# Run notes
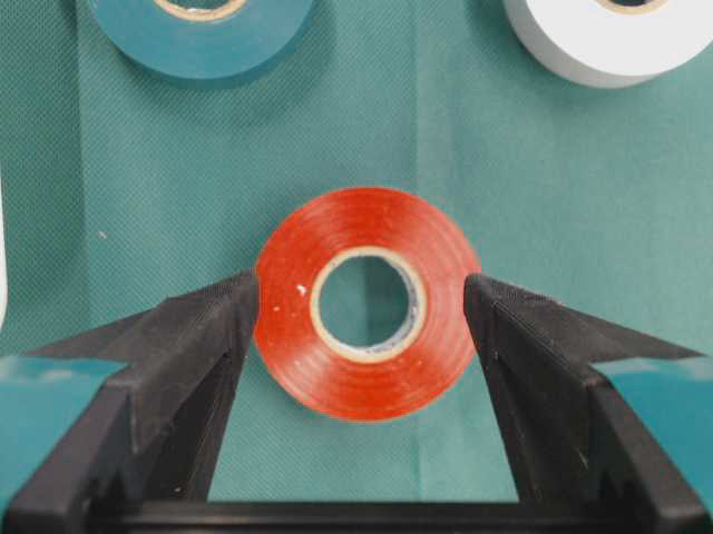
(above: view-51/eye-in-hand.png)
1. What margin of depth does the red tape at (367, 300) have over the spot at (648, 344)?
0.132 m.
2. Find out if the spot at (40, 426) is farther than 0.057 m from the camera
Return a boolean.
True
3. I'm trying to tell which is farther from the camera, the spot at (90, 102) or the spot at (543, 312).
The spot at (90, 102).
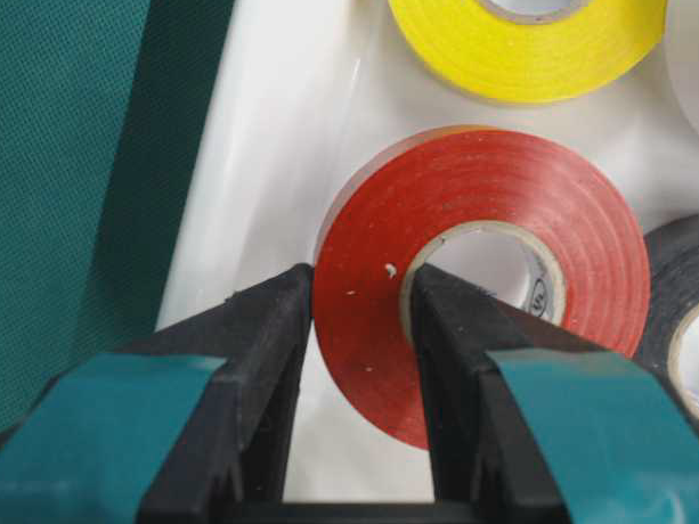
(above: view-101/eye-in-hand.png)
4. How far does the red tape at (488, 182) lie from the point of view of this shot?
0.141 m.
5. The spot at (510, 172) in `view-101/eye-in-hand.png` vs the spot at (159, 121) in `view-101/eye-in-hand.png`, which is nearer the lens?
The spot at (510, 172) in `view-101/eye-in-hand.png`.
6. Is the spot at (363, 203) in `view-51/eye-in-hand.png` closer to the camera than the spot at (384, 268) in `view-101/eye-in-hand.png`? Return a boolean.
False
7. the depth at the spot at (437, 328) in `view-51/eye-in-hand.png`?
0.225 m.
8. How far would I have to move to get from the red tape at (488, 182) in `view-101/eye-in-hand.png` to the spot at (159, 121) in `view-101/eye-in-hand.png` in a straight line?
0.100 m.
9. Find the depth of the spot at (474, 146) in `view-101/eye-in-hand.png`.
0.140 m.
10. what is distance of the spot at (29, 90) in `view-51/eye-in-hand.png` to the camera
0.230 m.
